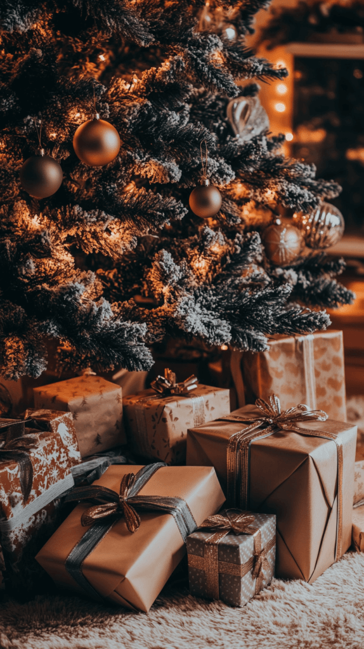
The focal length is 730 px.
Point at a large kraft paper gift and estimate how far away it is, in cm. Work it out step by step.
Pixel: (285, 478)
Edge pixels: (233, 412), (345, 551)
Apparent size = sqrt((345 - 233)^2 + (551 - 412)^2) = 179 px
Real size: about 27.6 cm
Distance from the camera = focal length * real size / apparent size = 730 * 27.6 / 179 = 112.6 cm
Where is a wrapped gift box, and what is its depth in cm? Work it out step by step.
Pixel: (126, 549)
Edge pixels: (62, 585), (215, 478)
Apparent size = sqrt((215 - 62)^2 + (585 - 478)^2) = 187 px
Real size: about 26.4 cm
Distance from the camera = focal length * real size / apparent size = 730 * 26.4 / 187 = 103.1 cm
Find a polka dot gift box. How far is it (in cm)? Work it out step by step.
Pixel: (232, 556)
Edge pixels: (200, 596), (265, 514)
Apparent size = sqrt((265 - 200)^2 + (596 - 514)^2) = 105 px
Real size: about 15.0 cm
Distance from the camera = focal length * real size / apparent size = 730 * 15.0 / 105 = 104.3 cm
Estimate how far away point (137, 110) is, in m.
1.186
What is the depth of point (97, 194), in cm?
123.2
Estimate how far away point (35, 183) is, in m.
1.100
